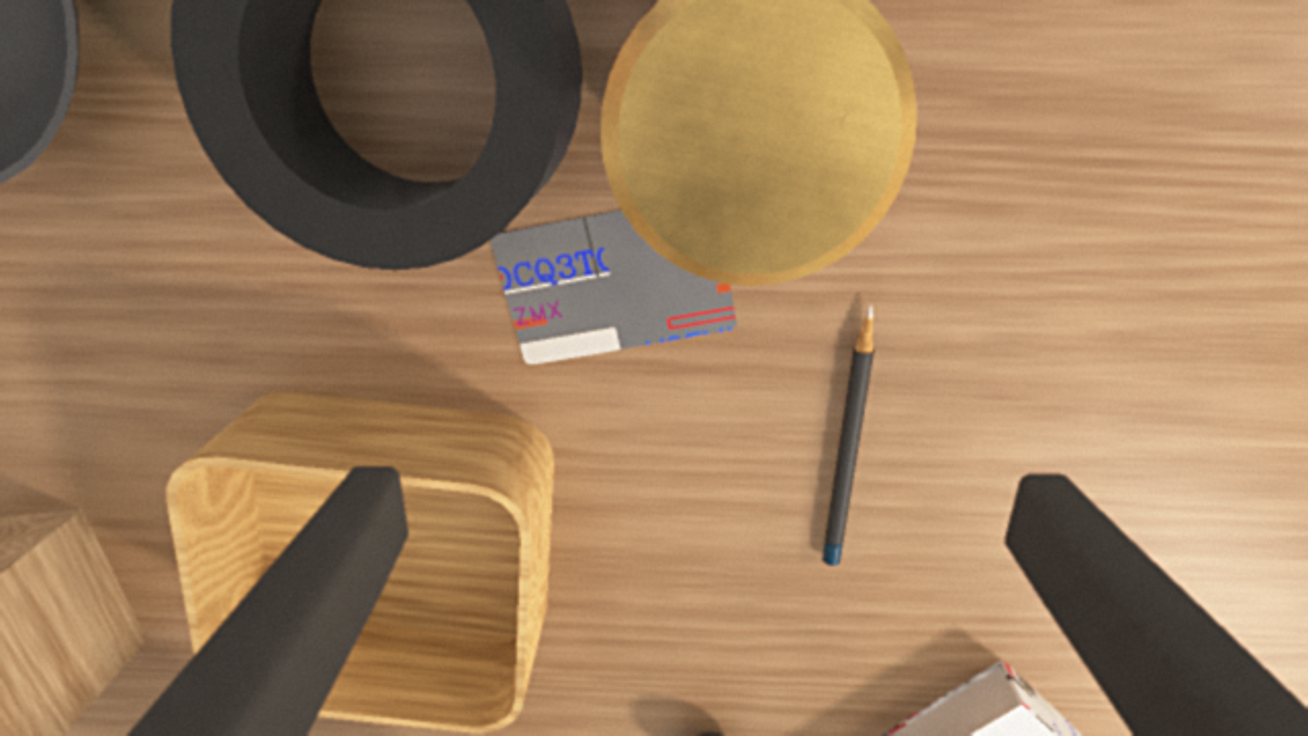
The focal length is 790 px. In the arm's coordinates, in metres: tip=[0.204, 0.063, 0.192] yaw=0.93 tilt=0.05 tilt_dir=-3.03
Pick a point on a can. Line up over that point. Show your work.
Can: at (757, 133)
Going straight down, the gripper lands at: (698, 255)
Gap right in the image ≈ 0.009 m
Gap up in the image ≈ 0.059 m
Image right, in the arm's axes = (cos(yaw), sin(yaw)) = (cos(0.93), sin(0.93)) = (0.598, 0.802)
Image up, in the arm's axes = (-sin(yaw), cos(yaw)) = (-0.802, 0.598)
Move = gap right × image right + gap up × image up = 0.009 × (0.598, 0.802) + 0.059 × (-0.802, 0.598) = (-0.042, 0.042) m
Target = tip + move = (0.204, 0.063) + (-0.042, 0.042) = (0.162, 0.105) m
Distance to move = √((-0.042)² + 0.042²) = 0.059 m
Lined up already (within 0.02 m)? 0.059 ≥ 0.02, so no
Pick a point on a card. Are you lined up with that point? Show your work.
Card: at (601, 291)
Going straight down, the gripper lands at: (698, 255)
Gap right in the image ≈ -0.036 m
Gap up in the image ≈ -0.015 m
Image right, in the arm's axes = (cos(yaw), sin(yaw)) = (cos(0.93), sin(0.93)) = (0.598, 0.802)
Image up, in the arm's axes = (-sin(yaw), cos(yaw)) = (-0.802, 0.598)
Move = gap right × image right + gap up × image up = -0.036 × (0.598, 0.802) + (-0.015) × (-0.802, 0.598) = (-0.009, -0.038) m
Target = tip + move = (0.204, 0.063) + (-0.009, -0.038) = (0.195, 0.025) m
Distance to move = √((-0.009)² + (-0.038)²) = 0.039 m
Lined up (within 0.02 m)? 0.039 ≥ 0.02, so no
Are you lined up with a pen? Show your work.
Pen: at (849, 442)
Going straight down, the gripper lands at: (698, 255)
Gap right in the image ≈ 0.063 m
Gap up in the image ≈ -0.074 m
Image right, in the arm's axes = (cos(yaw), sin(yaw)) = (cos(0.93), sin(0.93)) = (0.598, 0.802)
Image up, in the arm's axes = (-sin(yaw), cos(yaw)) = (-0.802, 0.598)
Move = gap right × image right + gap up × image up = 0.063 × (0.598, 0.802) + (-0.074) × (-0.802, 0.598) = (0.097, 0.006) m
Target = tip + move = (0.204, 0.063) + (0.097, 0.006) = (0.301, 0.069) m
Distance to move = √(0.097² + 0.006²) = 0.097 m
Lined up (within 0.02 m)? 0.097 ≥ 0.02, so no
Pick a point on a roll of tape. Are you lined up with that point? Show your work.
Roll of tape: at (330, 180)
Going straight down, the gripper lands at: (698, 255)
Gap right in the image ≈ -0.120 m
Gap up in the image ≈ 0.033 m
Image right, in the arm's axes = (cos(yaw), sin(yaw)) = (cos(0.93), sin(0.93)) = (0.598, 0.802)
Image up, in the arm's axes = (-sin(yaw), cos(yaw)) = (-0.802, 0.598)
Move = gap right × image right + gap up × image up = -0.120 × (0.598, 0.802) + 0.033 × (-0.802, 0.598) = (-0.098, -0.077) m
Target = tip + move = (0.204, 0.063) + (-0.098, -0.077) = (0.106, -0.014) m
Distance to move = √((-0.098)² + (-0.077)²) = 0.125 m
Lined up (within 0.02 m)? 0.125 ≥ 0.02, so no
